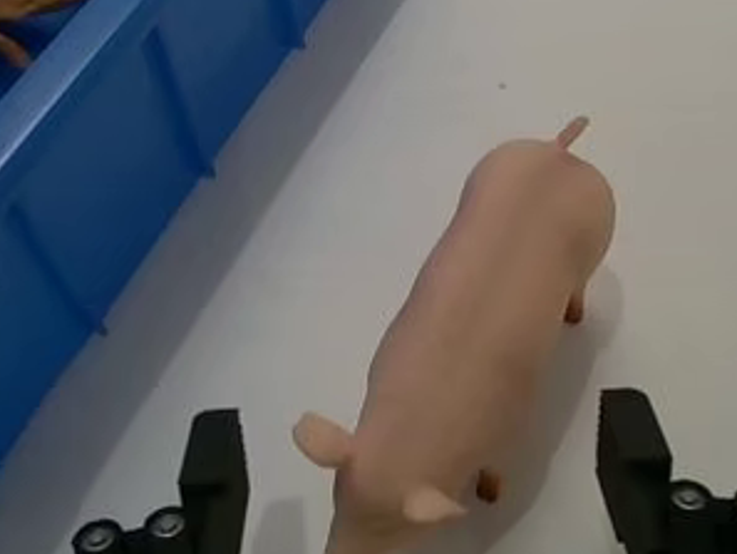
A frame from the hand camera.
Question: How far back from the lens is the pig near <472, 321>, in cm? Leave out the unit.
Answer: 16.9

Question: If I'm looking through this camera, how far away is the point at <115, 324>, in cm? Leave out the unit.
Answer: 22.7

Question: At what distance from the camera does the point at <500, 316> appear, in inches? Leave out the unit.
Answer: 6.7

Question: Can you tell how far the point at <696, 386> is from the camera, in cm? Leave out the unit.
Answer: 21.0

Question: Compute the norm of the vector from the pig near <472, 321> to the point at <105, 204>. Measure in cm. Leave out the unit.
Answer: 8.6

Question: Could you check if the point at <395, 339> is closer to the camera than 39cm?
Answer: yes

